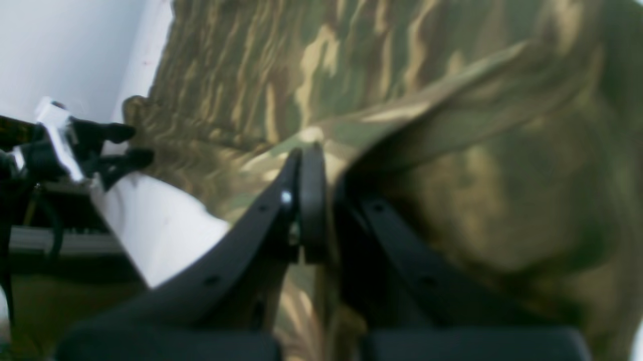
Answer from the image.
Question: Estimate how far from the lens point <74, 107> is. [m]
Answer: It's roughly 0.65 metres from the lens.

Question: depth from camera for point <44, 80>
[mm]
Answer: I'd estimate 610 millimetres.

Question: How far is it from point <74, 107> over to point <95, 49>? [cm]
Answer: 15 centimetres

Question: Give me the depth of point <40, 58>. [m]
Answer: Its depth is about 0.60 metres.

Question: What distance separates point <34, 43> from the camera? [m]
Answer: Somewhere near 0.58 metres.

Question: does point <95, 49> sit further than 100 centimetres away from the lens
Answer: Nope

